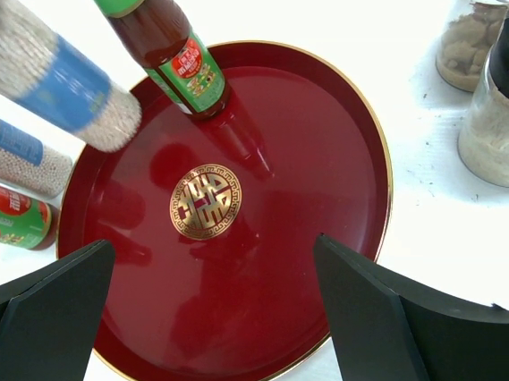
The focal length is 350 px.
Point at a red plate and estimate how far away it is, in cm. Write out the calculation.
Location: (294, 278)
Endpoints: (125, 374), (318, 58)
Span in the image = sqrt((318 - 125)^2 + (374 - 58)^2) = 370 px
True span ≈ 29.0 cm
Distance from the camera = focal length * true span / span in the image = 350 * 29.0 / 370 = 27.4 cm
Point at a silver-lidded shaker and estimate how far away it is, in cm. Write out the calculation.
Location: (53, 77)
Endpoints: (12, 100), (51, 29)
Span in the image = sqrt((51 - 12)^2 + (100 - 29)^2) = 81 px
True span ≈ 5.3 cm
Distance from the camera = focal length * true span / span in the image = 350 * 5.3 / 81 = 22.9 cm
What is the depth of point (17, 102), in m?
0.238
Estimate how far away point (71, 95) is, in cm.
24.1
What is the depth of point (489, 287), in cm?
21.0
